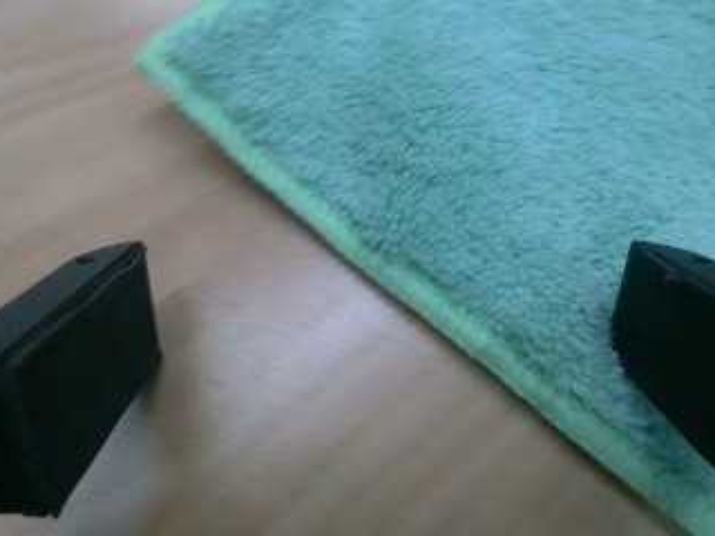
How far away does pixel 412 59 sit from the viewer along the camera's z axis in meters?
0.111

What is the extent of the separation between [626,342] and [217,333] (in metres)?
0.077

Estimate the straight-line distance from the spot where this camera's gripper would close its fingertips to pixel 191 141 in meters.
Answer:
0.059

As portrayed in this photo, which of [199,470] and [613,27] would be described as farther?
[613,27]

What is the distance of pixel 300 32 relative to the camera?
108mm

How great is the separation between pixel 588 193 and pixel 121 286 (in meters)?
0.091

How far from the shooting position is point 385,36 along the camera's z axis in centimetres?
11.2

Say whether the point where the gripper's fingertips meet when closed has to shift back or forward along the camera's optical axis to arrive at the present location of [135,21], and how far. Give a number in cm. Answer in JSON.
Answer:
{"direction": "forward", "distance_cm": 2.0}

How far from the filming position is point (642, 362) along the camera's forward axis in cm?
8.2

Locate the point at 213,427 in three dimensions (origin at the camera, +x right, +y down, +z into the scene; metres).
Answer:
(-0.028, 0.031, 0.092)

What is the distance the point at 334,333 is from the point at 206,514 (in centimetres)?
4.0

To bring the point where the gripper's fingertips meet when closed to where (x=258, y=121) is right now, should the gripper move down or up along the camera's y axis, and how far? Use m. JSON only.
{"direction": "up", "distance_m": 0.033}

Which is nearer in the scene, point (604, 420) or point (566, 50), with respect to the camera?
point (604, 420)

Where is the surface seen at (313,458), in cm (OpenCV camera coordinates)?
(-0.8, 3.6, 9.0)

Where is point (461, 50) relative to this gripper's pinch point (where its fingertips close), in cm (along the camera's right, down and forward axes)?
(1.6, -5.3, 0.2)

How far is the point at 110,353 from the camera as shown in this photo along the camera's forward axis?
0.072 meters

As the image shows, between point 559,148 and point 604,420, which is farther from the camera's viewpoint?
point 559,148

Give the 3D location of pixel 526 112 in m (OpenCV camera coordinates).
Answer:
(0.038, -0.035, 0.108)

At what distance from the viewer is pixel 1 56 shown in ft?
0.414

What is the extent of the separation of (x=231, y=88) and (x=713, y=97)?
11.0 cm

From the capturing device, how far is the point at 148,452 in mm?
90

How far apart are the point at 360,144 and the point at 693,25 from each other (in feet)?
0.311

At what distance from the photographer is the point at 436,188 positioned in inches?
3.92

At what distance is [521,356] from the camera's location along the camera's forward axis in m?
0.088

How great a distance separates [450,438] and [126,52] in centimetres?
12.5
